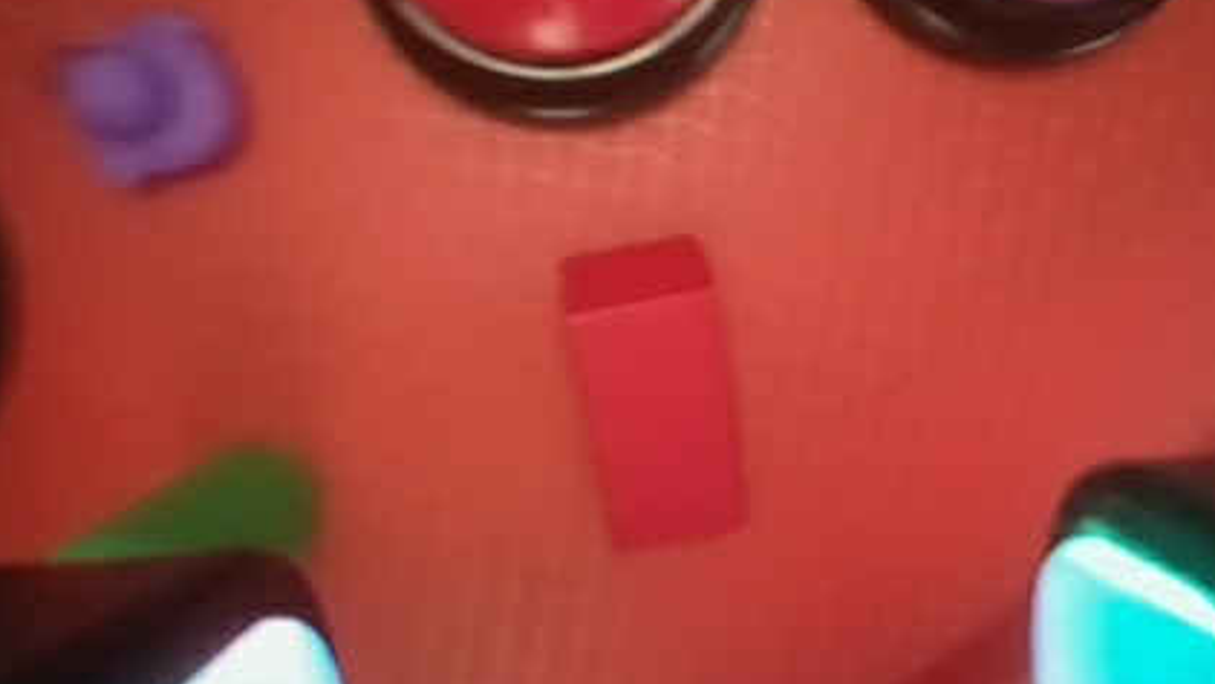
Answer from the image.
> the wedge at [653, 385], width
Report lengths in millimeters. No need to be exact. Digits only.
31
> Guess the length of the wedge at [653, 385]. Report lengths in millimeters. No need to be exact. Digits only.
65
